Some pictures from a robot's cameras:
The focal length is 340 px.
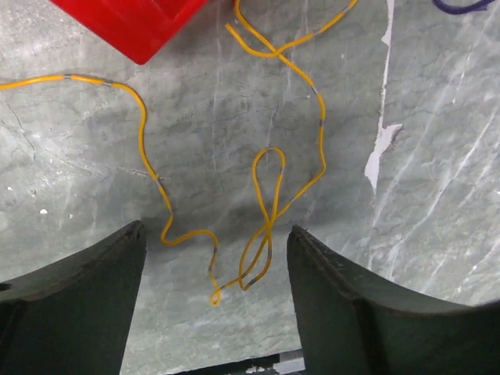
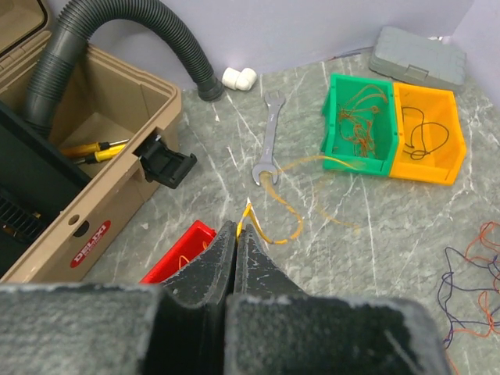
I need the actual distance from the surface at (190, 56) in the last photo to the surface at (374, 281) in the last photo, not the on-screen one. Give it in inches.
~19.7 in
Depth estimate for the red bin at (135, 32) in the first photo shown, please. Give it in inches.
~3.2 in
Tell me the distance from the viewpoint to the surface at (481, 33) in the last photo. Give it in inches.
~29.9 in
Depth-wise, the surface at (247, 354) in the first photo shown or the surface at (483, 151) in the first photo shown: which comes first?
the surface at (483, 151) in the first photo shown
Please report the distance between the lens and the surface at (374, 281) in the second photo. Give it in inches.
~21.3 in
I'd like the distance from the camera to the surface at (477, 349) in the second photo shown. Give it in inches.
~19.7 in
